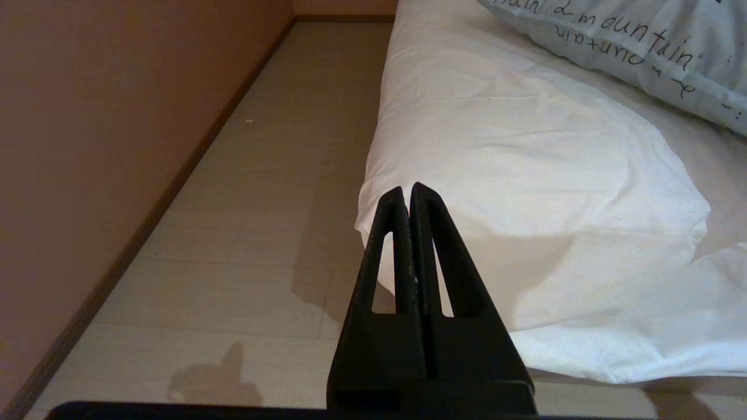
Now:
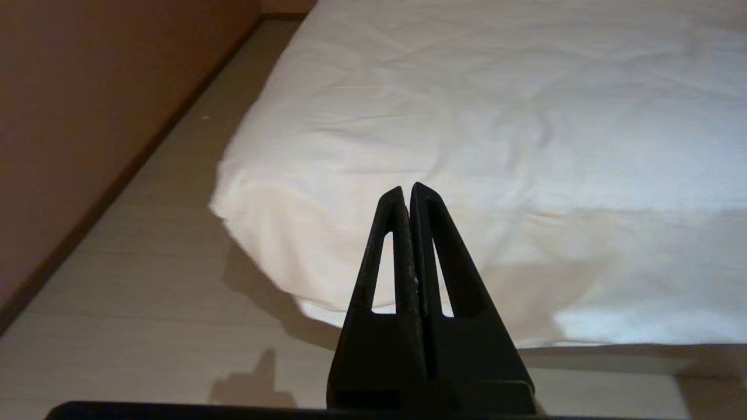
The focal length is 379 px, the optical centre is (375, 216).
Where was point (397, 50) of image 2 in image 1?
[530, 58]
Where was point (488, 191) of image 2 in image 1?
[686, 213]
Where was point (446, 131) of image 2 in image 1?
[628, 148]
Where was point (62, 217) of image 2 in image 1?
[123, 224]
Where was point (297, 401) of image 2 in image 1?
hidden
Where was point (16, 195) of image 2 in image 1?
[85, 202]
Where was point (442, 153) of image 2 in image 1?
[629, 172]
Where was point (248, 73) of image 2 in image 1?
[288, 75]
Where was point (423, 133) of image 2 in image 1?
[603, 150]
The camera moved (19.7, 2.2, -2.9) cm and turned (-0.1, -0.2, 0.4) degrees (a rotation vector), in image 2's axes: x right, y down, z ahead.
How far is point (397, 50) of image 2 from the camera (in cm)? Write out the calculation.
Same point in image 1: (530, 58)
Lens distortion: small
Corrected for the turn = (530, 58) rotated by (0.1, 0.2, -0.4) degrees = (531, 56)
Parallax in x = 531 - 397 = 134 px
Pixels from centre = 531 - 375 = 156 px
Depth = (focal length * move right - pixels from centre * move ahead) / parallax = (379 * 19.7 - 156 * (-2.9)) / 134 = (7466.3 - (-452.4)) / 134 = 7918.7 / 134 = 59.1 cm
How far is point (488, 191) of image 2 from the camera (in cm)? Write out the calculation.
Same point in image 1: (686, 213)
Lens distortion: small
Corrected for the turn = (686, 213) rotated by (0.1, 0.2, -0.4) degrees = (688, 210)
Parallax in x = 688 - 488 = 200 px
Pixels from centre = 688 - 375 = 313 px
Depth = (focal length * move right - pixels from centre * move ahead) / parallax = (379 * 19.7 - 313 * (-2.9)) / 200 = (7466.3 - (-907.7)) / 200 = 8374 / 200 = 41.9 cm
